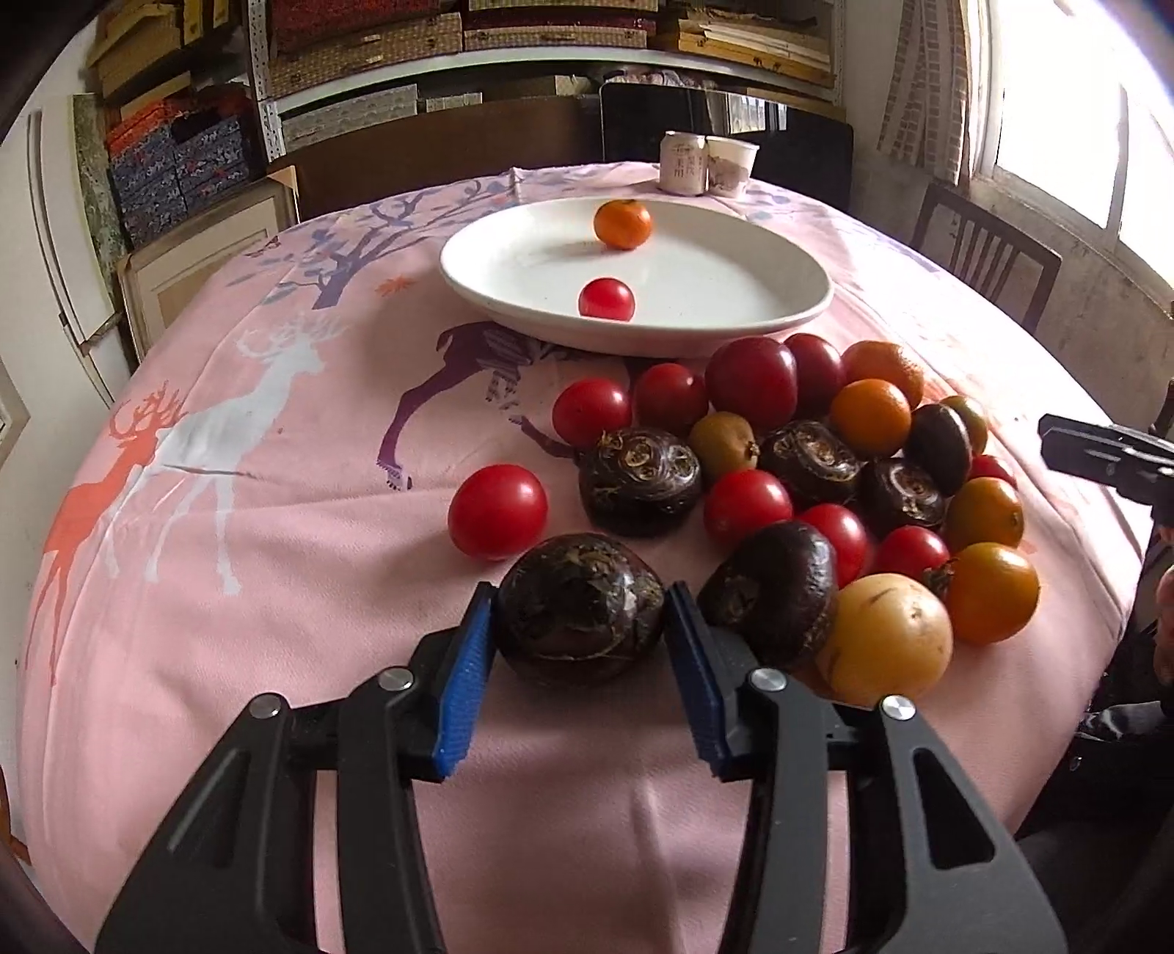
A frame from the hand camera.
To move the smaller orange fruit @ column 870, row 415 to the centre of the picture, should it be slid right or left?
Answer: left
Viewing this image upside down (turned, not mirrored), which side of the smaller orange fruit @ column 870, row 415 is the dark brown wrinkled round fruit @ column 580, row 604 on, right or left?
Answer: right
Tearing strips off a print of this image starting at its top, which of the smaller orange fruit @ column 870, row 415 or the dark brown wrinkled round fruit @ column 580, row 604 is torn away first?
Answer: the smaller orange fruit
